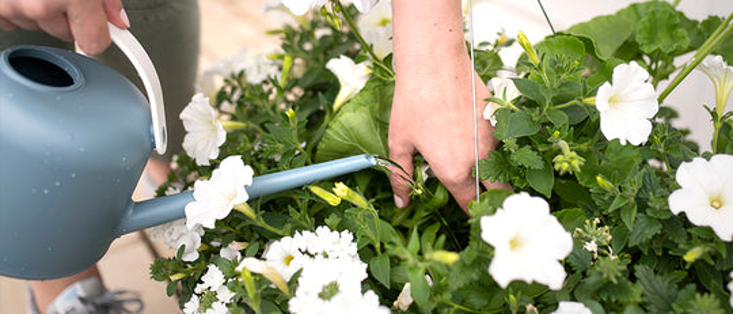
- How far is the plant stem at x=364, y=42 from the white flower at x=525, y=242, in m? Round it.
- Approximately 0.32 metres
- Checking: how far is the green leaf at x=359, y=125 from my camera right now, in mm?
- Approximately 862 millimetres
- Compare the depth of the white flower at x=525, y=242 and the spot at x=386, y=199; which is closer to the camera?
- The white flower at x=525, y=242
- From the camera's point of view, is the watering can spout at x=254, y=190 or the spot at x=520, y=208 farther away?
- The watering can spout at x=254, y=190
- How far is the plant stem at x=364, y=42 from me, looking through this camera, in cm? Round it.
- Approximately 88 centimetres
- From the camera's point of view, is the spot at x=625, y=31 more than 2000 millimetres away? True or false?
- False
